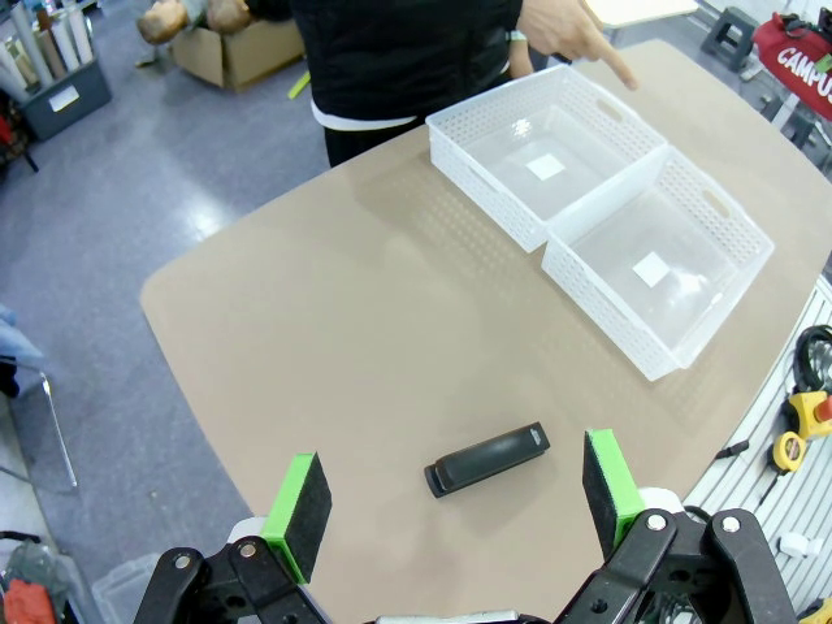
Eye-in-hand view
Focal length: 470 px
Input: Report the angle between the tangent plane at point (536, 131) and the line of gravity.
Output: 88 degrees.
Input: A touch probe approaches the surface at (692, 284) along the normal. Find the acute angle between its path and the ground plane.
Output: 90 degrees.
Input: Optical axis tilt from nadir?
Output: 27 degrees.
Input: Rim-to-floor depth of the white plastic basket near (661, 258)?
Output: 7 cm.
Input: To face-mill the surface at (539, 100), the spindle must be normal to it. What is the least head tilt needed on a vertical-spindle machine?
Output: 79 degrees.
